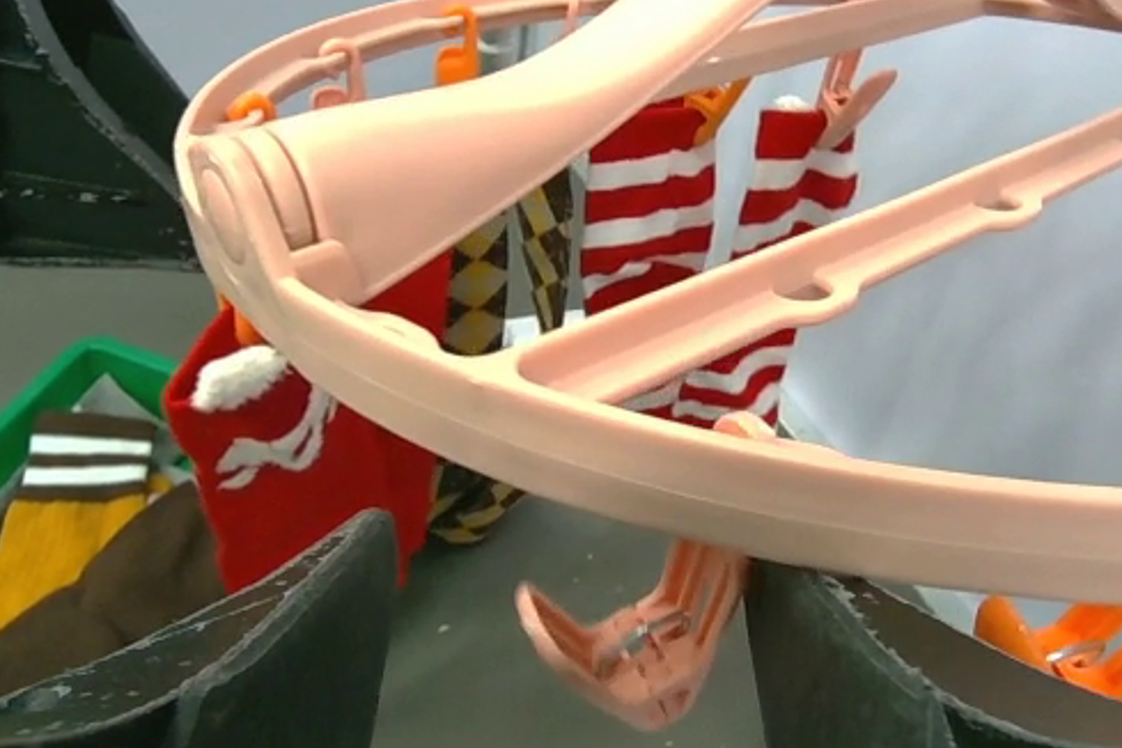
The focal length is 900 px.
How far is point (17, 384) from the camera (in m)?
0.611
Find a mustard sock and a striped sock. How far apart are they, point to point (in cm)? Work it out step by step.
Mustard sock: at (83, 482), depth ≈ 51.8 cm
Striped sock: at (645, 251), depth ≈ 40.4 cm
Offset in the image plane ≈ 33.9 cm
Depth offset = 51.8 − 40.4 = 11.4 cm
Straight-line distance = √(offset in the image plane² + depth offset²) = √(33.9² + 11.4²) = 35.8 cm
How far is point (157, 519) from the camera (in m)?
0.510
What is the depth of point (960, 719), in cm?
7.0
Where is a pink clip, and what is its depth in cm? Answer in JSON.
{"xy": [641, 664], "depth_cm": 14.3}
